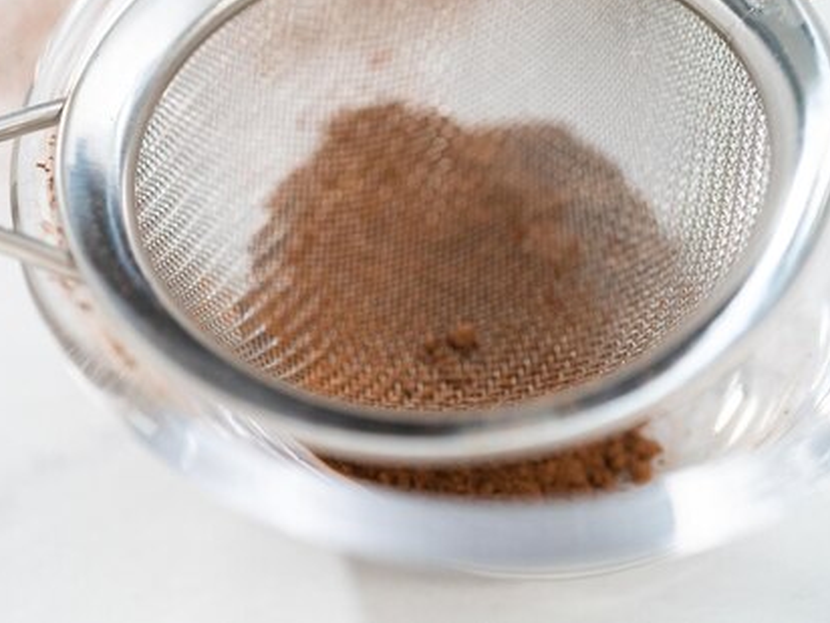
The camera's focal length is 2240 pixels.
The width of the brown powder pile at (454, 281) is eight centimetres.
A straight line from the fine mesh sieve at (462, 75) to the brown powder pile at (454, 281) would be five centimetres long.
